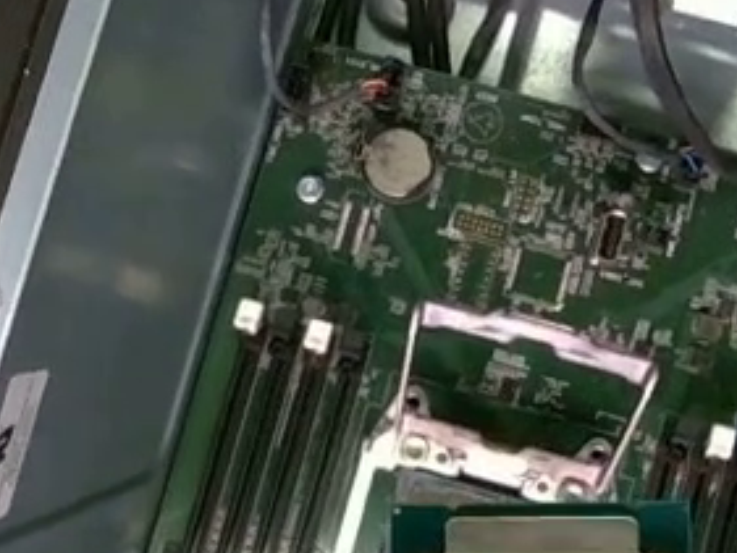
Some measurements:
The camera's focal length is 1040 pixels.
**Question:** does the camera sit more than 20 centimeters from the spot at x=263, y=200
**Answer:** Yes.

**Question:** the spot at x=436, y=525 or the spot at x=208, y=255 nearer to camera
**Answer:** spot at x=436, y=525

**Question:** The spot at x=457, y=344 is how far from the camera? Answer in centimeters.
**Answer:** 30.4

**Question:** Determine whether the spot at x=32, y=224 is positioned farther from the camera than the spot at x=641, y=203.
**Answer:** No.

